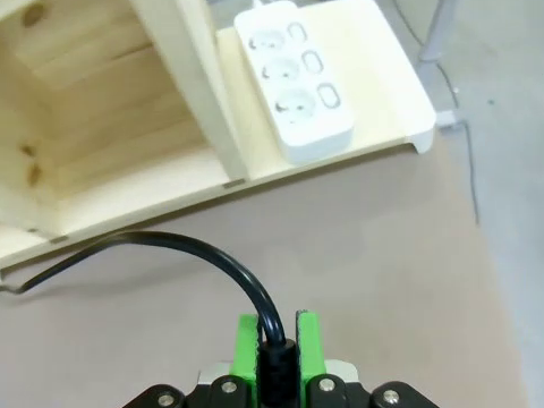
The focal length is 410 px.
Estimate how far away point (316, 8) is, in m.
0.438
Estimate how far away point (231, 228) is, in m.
0.433
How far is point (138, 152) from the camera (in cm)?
38.7
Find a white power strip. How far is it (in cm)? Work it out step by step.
Pixel: (298, 87)
Edge pixels: (259, 90), (323, 65)
Span in the image = sqrt((323 - 259)^2 + (90 - 65)^2) = 69 px
Physical span ≈ 6.6 cm
Depth = focal length * physical span / span in the image = 410 * 6.6 / 69 = 39.2 cm
